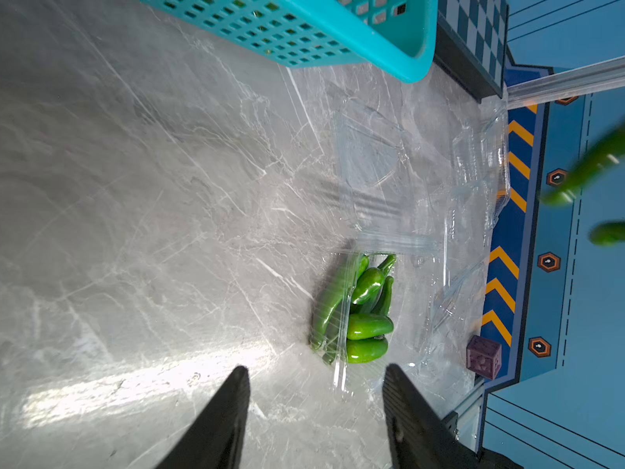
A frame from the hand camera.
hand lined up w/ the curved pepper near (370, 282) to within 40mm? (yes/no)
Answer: no
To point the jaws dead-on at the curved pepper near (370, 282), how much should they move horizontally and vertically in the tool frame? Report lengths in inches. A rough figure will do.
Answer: 2in to the right, 3in down
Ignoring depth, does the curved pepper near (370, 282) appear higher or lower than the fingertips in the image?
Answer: higher
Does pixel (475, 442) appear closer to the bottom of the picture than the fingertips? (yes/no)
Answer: yes
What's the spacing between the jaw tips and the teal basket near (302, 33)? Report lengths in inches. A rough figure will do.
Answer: 7in
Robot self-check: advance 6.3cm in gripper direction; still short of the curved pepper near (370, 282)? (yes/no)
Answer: yes
